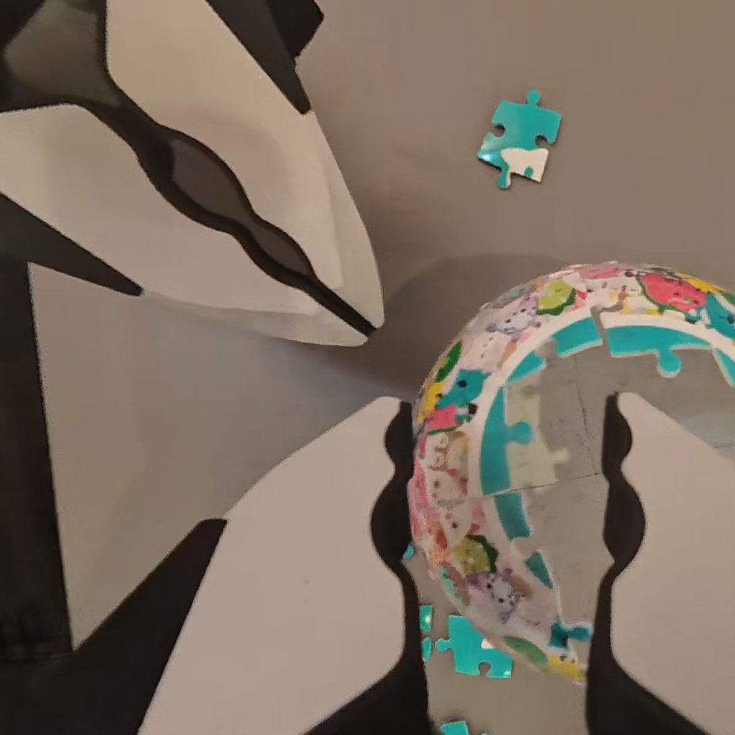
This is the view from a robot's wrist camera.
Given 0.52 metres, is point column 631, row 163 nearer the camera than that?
yep
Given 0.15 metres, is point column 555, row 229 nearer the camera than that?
nope
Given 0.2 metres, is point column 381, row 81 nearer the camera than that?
nope
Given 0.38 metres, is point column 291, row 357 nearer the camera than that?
yep
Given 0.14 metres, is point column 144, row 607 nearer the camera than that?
yep
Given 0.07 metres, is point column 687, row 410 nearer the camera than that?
nope
